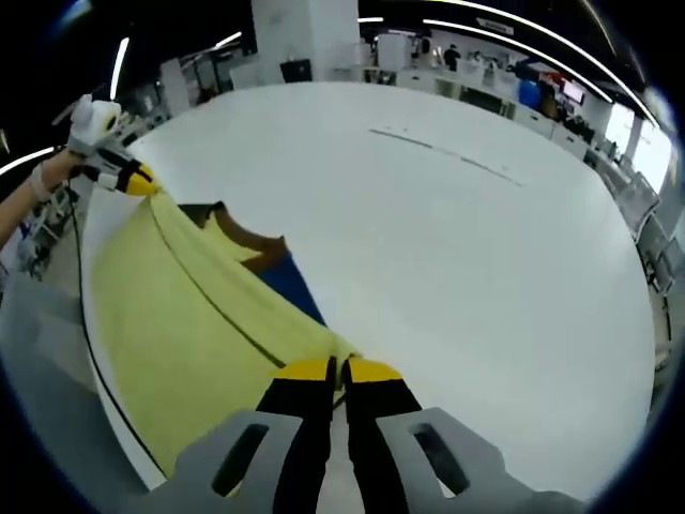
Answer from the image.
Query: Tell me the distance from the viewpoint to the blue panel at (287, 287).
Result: About 17.2 centimetres.
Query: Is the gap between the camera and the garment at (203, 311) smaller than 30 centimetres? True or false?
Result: True.
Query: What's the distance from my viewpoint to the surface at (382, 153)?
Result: About 31.5 centimetres.
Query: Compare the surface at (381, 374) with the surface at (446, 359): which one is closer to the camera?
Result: The surface at (381, 374).
